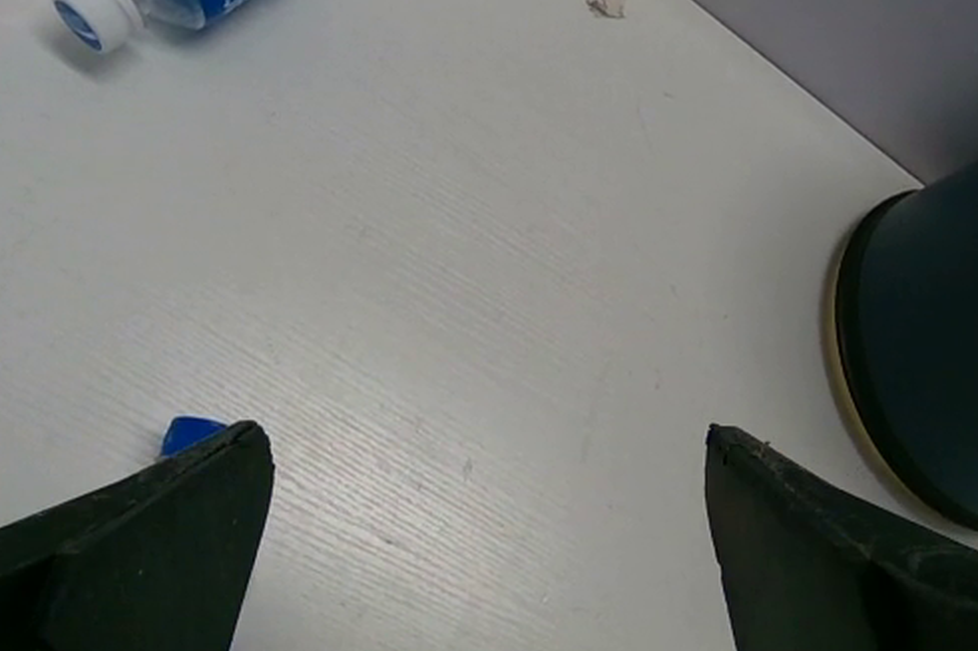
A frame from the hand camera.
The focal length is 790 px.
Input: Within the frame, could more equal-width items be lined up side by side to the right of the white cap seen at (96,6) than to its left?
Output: yes
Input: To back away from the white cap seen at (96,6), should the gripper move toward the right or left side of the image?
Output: right
